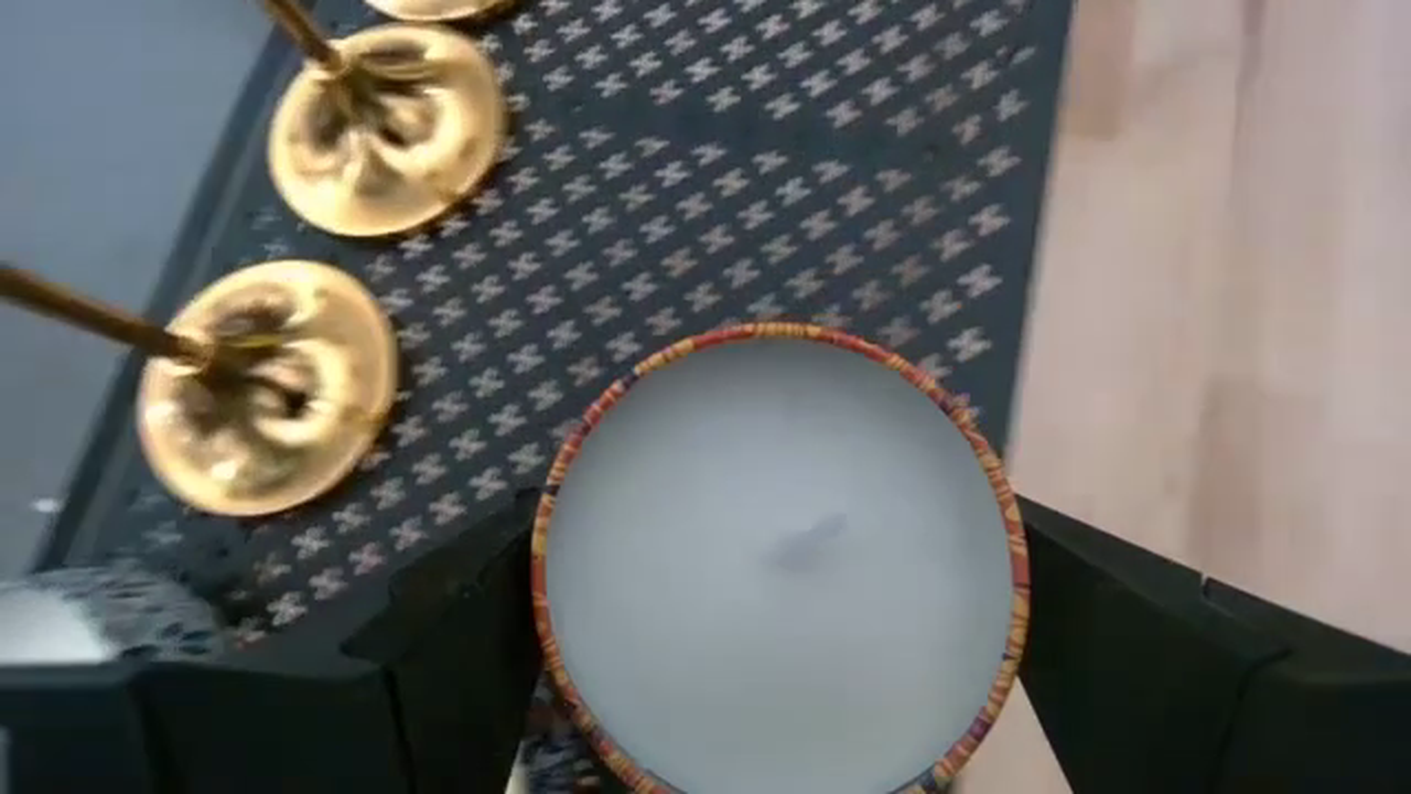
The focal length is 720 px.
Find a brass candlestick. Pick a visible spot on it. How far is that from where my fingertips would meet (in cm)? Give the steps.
Where the fingertips would meet: pixel (777, 528), depth: about 11.0 cm
Brass candlestick: pixel (389, 124), depth: about 18.3 cm
Forward = object depth - fingertip depth = 18.3 - 11.0 = 7.3 cm
Right of the fingertips: about -9.3 cm
Down from the fingertips: about -9.1 cm
Straight-line distance = sqrt(forward^2 + right^2 + down^2) = sqrt(7.3^2 + (-9.3)^2 + (-9.1)^2) = 14.9 cm
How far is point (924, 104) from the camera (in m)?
0.18
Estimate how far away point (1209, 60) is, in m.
0.32
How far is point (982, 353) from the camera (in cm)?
16.3
